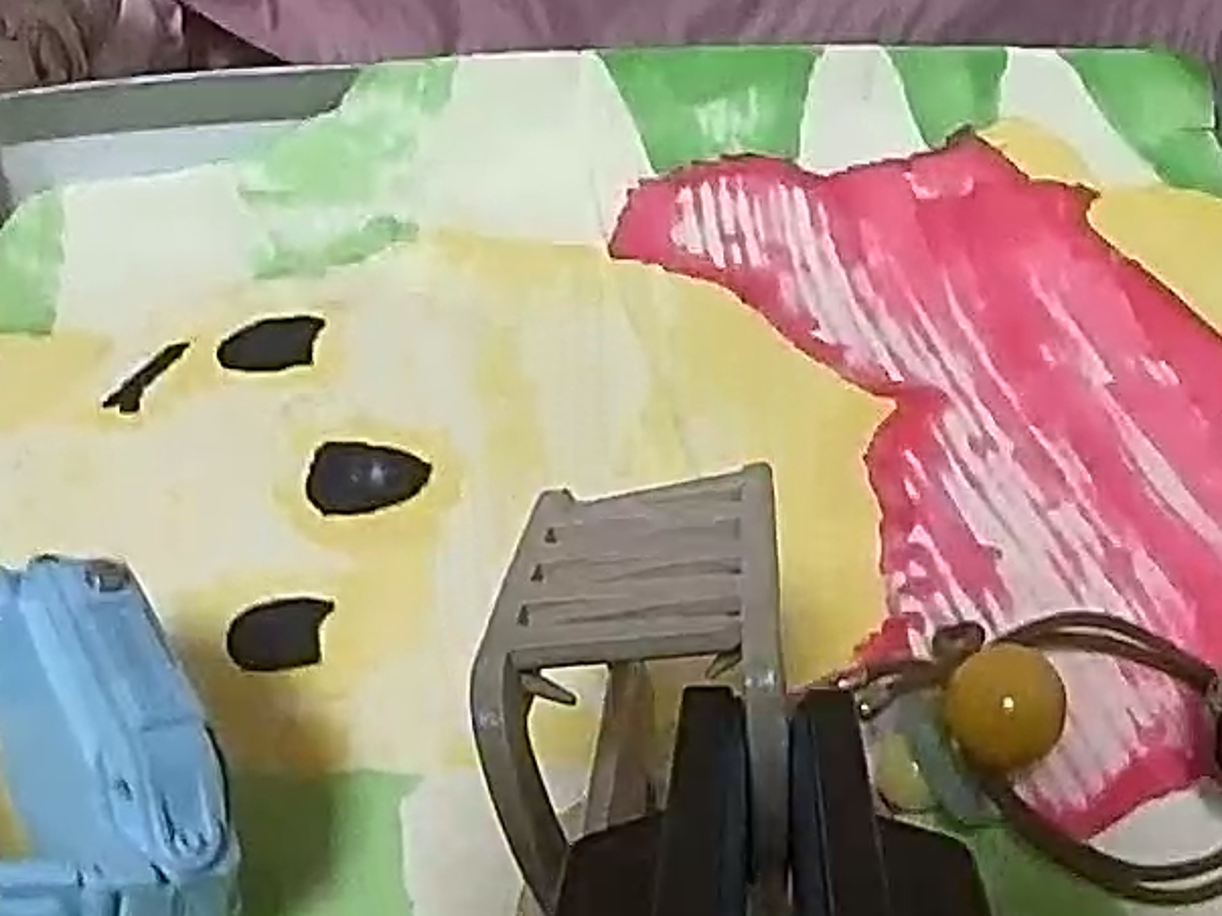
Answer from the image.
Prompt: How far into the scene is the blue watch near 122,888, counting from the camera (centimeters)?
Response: 11.1 centimeters, roughly.

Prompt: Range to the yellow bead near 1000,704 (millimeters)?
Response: The camera is 167 millimeters from the yellow bead near 1000,704.

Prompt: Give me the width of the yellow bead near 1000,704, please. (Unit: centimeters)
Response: Approximately 1.8 centimeters.

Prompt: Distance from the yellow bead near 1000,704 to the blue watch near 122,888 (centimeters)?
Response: Approximately 11.5 centimeters.

